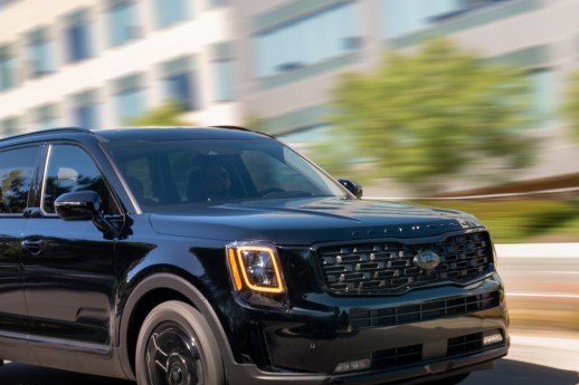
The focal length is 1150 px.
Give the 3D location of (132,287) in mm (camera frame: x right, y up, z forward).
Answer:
(-861, -522, 6301)

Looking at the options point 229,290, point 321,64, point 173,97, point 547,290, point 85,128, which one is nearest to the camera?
point 229,290

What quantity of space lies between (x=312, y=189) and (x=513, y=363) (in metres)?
1.92

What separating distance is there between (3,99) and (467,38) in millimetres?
35483

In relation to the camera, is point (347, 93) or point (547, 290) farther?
point (347, 93)

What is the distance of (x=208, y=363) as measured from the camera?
19.0 ft

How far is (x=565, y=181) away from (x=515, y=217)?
284 inches

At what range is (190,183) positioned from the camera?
22.4 ft

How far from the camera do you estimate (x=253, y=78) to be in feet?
145

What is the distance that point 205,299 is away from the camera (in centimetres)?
581

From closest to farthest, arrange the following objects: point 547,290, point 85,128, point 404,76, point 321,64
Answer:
point 85,128 < point 547,290 < point 404,76 < point 321,64

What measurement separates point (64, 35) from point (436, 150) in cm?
3378

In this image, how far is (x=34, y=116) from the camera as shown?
59.9m

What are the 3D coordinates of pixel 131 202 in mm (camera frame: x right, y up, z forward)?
(-901, -58, 6566)

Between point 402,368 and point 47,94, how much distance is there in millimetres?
54474

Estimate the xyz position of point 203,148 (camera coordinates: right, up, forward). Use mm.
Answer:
(-532, 271, 7180)

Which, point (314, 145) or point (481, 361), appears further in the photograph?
point (314, 145)

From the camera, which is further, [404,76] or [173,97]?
[173,97]

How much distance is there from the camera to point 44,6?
58.4 metres

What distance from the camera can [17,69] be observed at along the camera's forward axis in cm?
6147

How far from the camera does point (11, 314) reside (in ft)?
24.5

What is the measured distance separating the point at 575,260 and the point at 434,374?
13.4 m

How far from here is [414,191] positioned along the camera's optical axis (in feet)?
91.9
